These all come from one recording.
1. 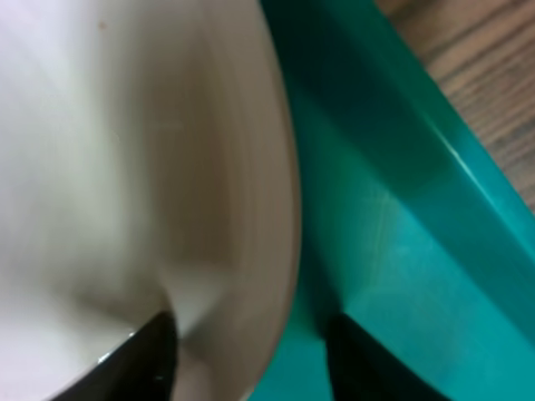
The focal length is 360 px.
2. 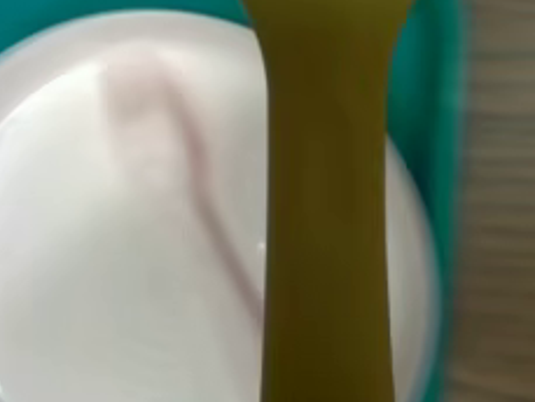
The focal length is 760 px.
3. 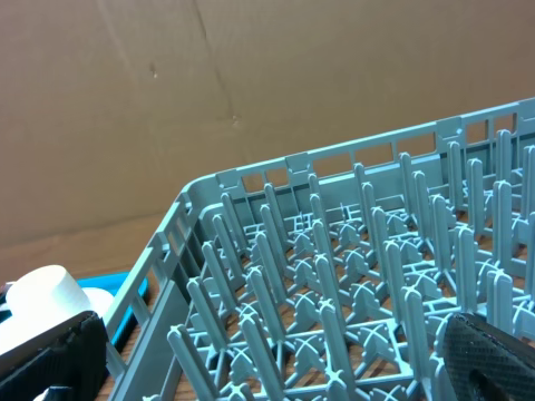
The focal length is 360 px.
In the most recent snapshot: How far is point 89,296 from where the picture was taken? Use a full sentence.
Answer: Point 89,296 lies at roughly 43.6 cm from the camera.
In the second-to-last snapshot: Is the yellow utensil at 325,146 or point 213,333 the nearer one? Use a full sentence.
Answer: Comparing the yellow utensil at 325,146 and point 213,333, the smaller distance from the camera belongs to the yellow utensil at 325,146.
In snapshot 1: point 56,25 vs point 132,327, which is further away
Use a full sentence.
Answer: For point 56,25 versus point 132,327, the deeper object is point 132,327.
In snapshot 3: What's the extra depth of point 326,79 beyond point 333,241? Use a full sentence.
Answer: The range offset of point 326,79 beyond point 333,241 is 9.3 cm.
